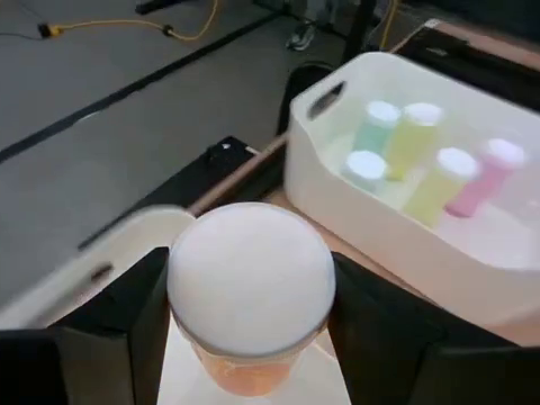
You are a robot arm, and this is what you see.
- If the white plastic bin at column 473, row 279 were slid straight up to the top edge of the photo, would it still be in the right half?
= yes
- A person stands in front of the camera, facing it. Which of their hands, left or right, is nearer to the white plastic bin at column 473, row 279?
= left
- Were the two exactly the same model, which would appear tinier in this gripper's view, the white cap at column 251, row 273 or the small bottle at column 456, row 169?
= the small bottle
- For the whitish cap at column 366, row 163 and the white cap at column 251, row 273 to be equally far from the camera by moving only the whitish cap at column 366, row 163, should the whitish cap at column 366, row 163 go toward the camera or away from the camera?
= toward the camera
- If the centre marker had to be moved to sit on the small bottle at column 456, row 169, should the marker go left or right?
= right
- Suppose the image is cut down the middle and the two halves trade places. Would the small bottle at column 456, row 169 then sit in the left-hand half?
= yes
